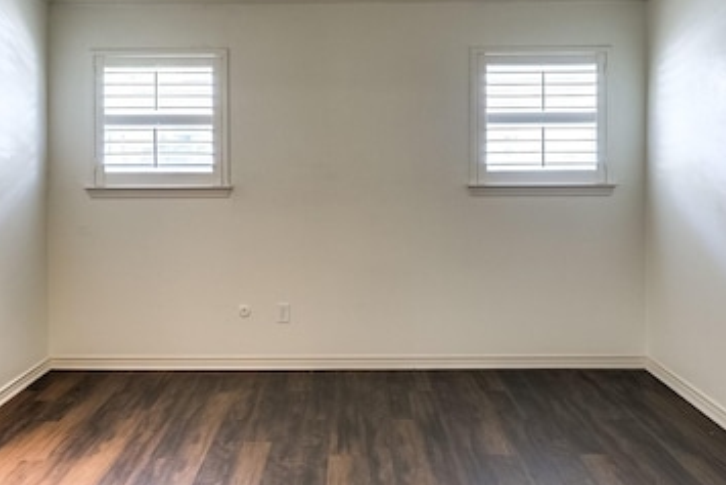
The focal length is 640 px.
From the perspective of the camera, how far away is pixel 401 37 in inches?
163

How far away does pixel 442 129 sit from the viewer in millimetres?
4216

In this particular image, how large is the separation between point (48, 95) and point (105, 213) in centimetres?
88

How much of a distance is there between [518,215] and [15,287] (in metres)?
3.24

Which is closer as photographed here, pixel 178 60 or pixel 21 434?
pixel 21 434

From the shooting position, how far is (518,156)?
425 cm

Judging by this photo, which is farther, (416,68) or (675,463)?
(416,68)

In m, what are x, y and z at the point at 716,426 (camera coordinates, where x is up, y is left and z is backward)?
(-0.95, -1.87, -3.54)

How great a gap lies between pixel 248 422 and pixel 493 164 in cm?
222

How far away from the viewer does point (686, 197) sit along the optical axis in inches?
150

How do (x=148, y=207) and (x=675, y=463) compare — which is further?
(x=148, y=207)

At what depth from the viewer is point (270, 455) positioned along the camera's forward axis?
126 inches

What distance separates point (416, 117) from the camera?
13.8ft

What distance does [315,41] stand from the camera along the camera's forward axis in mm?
4134

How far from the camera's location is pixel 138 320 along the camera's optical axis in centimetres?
437

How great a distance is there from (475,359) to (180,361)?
6.53 feet

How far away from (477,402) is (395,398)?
0.48m

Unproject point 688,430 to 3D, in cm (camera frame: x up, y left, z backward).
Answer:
(-96, -170, -348)

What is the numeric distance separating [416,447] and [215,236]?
192cm

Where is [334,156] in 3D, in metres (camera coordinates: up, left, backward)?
(0.59, 0.19, -4.24)

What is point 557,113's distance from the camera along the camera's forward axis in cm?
423
